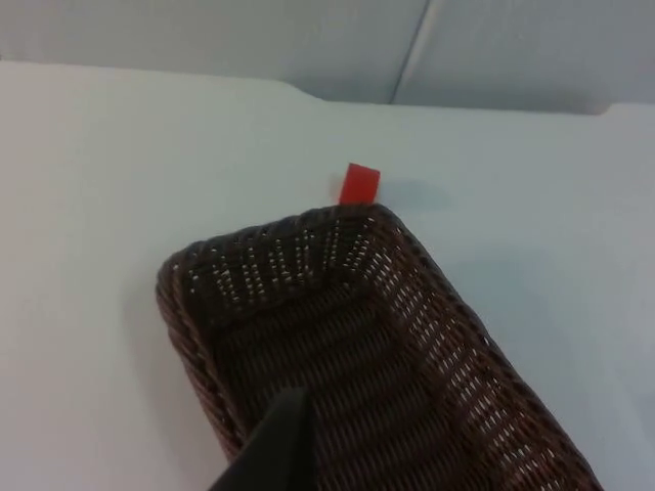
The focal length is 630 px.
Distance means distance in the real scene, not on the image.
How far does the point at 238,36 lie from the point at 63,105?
175 millimetres

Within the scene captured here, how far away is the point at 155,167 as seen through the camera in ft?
1.788

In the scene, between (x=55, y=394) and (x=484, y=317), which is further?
(x=484, y=317)

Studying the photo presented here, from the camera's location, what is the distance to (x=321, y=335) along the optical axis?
1.535ft

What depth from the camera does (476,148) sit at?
66.2 cm

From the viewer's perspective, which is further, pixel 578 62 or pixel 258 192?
pixel 578 62

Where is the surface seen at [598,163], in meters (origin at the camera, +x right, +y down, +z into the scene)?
(0.291, -0.103, 0.692)

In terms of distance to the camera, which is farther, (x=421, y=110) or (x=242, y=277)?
(x=421, y=110)

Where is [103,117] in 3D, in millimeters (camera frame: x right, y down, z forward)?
(-205, -126, 570)

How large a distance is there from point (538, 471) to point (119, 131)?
0.436 metres

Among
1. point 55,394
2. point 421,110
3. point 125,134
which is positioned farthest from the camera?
point 421,110

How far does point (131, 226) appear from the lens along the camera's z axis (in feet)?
1.637

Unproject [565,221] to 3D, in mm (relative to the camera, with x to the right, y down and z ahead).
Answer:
(229, -35, 619)

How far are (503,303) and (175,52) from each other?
38.9cm

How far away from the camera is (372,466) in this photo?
41.4cm

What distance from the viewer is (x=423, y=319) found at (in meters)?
0.460

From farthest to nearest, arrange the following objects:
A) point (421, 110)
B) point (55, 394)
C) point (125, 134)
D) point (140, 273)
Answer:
point (421, 110)
point (125, 134)
point (140, 273)
point (55, 394)

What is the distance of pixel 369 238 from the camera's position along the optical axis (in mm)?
488

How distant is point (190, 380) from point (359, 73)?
42.8 centimetres

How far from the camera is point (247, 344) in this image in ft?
1.476

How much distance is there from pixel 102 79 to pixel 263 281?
28.7 centimetres

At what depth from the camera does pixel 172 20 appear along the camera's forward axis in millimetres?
586

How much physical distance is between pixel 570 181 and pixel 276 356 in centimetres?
38.8
